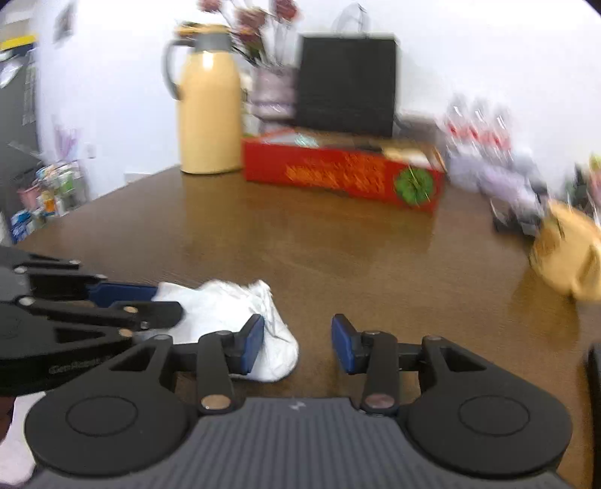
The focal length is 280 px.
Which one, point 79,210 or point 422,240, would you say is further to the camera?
point 79,210

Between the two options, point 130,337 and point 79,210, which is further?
point 79,210

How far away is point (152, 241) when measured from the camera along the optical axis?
285 millimetres

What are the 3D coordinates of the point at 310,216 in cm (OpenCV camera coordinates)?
(1.3, -4.4, 34.6)

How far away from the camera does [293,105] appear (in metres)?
0.643

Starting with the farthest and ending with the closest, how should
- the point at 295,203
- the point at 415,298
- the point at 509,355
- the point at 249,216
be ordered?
1. the point at 295,203
2. the point at 249,216
3. the point at 415,298
4. the point at 509,355

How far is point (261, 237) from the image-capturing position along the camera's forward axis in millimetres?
298

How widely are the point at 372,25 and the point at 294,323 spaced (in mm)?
759

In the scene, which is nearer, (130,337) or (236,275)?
(130,337)

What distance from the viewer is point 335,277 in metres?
0.238

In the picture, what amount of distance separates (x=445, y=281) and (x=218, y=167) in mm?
449

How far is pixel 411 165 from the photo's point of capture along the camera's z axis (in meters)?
0.353

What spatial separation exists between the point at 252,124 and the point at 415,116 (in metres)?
0.420

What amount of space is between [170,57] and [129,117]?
86.1cm

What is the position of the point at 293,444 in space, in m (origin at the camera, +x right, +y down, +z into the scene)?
(-0.001, 0.036, 0.044)

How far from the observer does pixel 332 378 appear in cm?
15.3

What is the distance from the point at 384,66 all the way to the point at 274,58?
0.292m

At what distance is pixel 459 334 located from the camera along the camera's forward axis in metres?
0.180

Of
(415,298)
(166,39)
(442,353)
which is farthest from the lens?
(166,39)

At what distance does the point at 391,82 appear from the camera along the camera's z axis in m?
0.523

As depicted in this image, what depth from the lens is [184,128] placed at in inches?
18.73

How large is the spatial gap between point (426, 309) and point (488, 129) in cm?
60.1

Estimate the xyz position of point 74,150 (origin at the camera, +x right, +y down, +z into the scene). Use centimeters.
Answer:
(-146.5, -66.0, 128.4)
